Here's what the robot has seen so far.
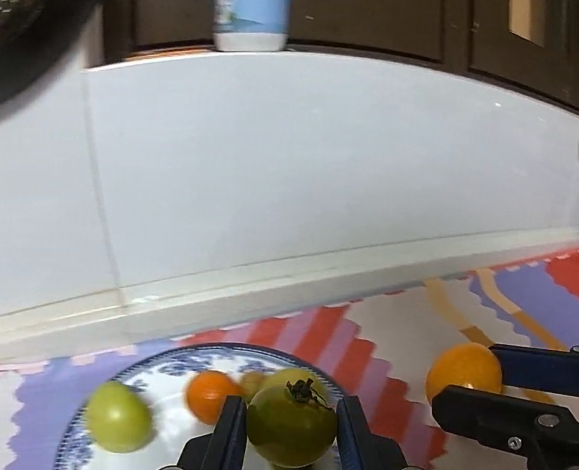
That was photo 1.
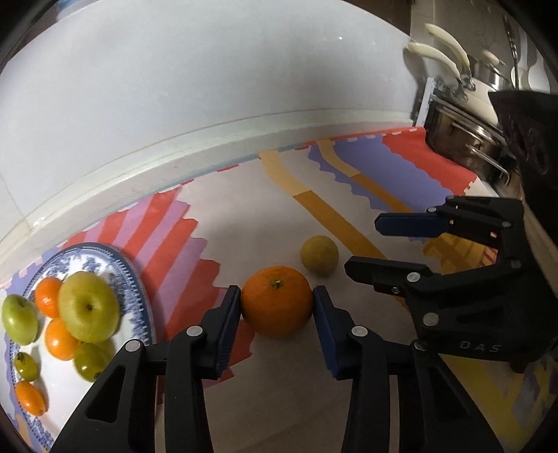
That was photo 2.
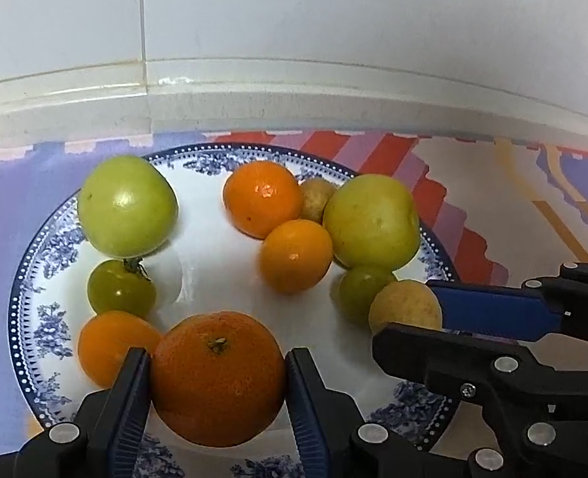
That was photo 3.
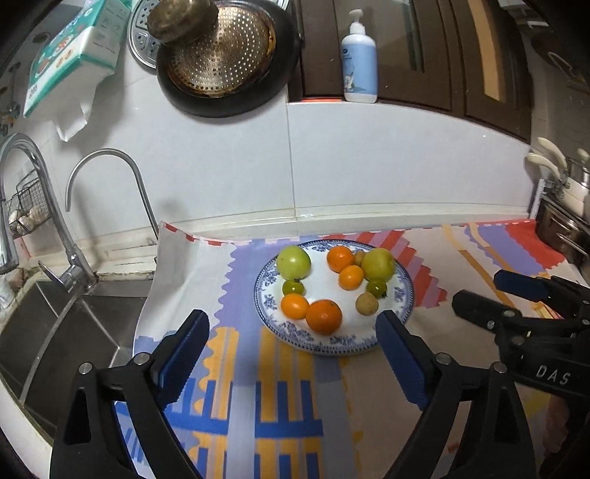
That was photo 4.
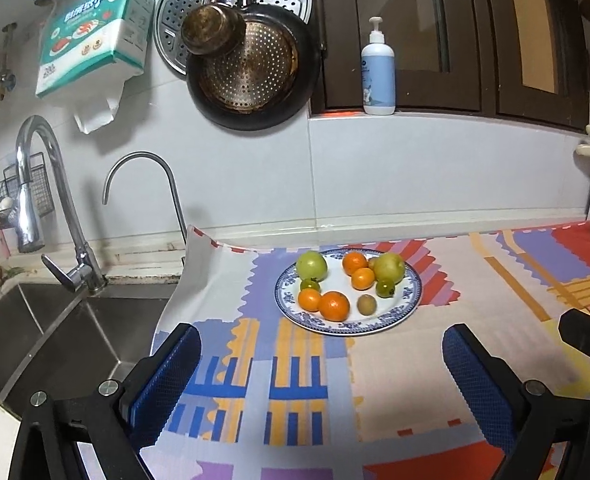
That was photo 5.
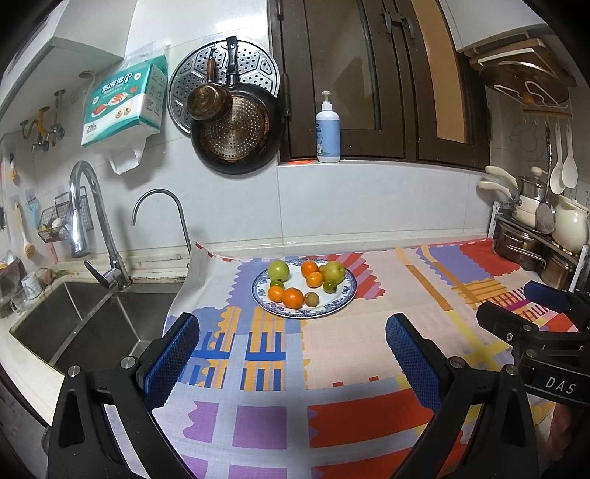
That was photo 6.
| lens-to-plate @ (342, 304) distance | 397 millimeters |
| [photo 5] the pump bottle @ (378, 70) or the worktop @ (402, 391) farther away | the pump bottle |
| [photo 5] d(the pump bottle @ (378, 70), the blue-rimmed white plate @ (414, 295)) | 373 millimeters |
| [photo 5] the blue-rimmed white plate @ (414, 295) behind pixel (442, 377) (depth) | 118 millimeters |
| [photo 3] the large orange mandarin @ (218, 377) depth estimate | 95 millimeters |
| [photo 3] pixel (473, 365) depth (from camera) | 103 millimeters |
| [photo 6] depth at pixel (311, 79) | 480 millimeters |
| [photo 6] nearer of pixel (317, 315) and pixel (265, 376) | pixel (265, 376) |
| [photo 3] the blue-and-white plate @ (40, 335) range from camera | 137 millimeters |
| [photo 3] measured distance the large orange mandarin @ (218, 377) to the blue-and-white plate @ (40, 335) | 94 millimeters |
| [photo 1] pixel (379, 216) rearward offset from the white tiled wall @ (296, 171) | 49 millimeters |
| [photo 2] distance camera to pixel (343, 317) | 89 millimeters |
